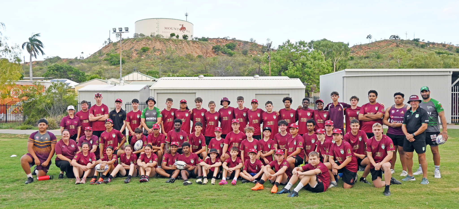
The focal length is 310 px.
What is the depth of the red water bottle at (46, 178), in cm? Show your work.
Opposite edges: (37, 178), (53, 176)
Actual span ≈ 37.0 cm
Span in pixels = √((53 − 37)² + (178 − 176)²) = 16 px
Distance = focal length × actual span / span in pixels = 310 × 37.0 / 16 = 716.9 cm
